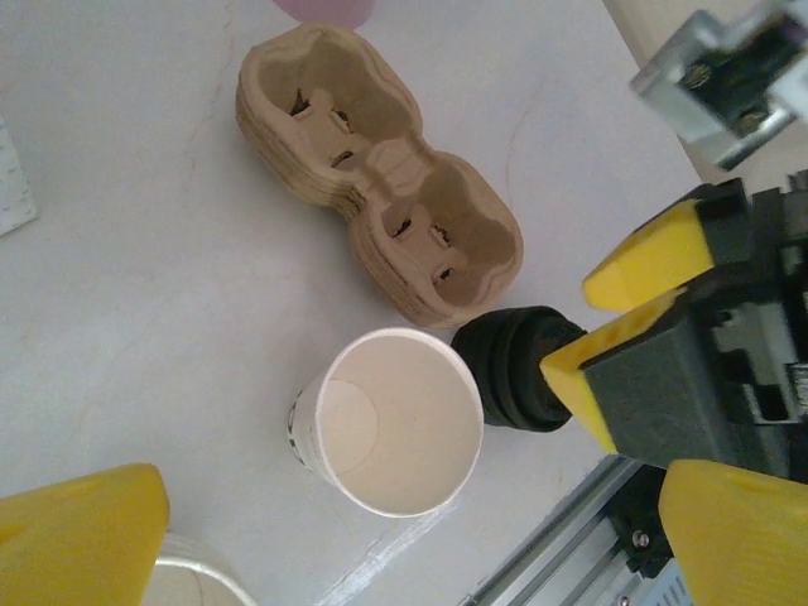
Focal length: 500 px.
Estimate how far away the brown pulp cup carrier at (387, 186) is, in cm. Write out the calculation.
Physical size ≈ 21.4 cm
Opposite edges: (266, 42), (489, 307)
Size in the image = √((489 − 266)² + (307 − 42)²) = 346 px
Depth = focal length × physical size / size in the image = 500 × 21.4 / 346 = 30.9 cm
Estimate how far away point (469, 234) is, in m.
0.36
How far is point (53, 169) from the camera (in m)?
0.29
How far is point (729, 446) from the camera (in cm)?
14.8
